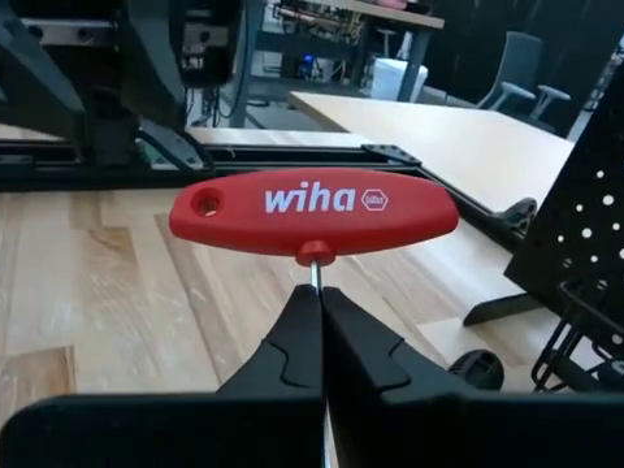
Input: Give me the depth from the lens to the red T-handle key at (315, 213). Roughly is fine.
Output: approx. 11 centimeters
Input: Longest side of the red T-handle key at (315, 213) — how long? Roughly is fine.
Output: approx. 8 centimeters
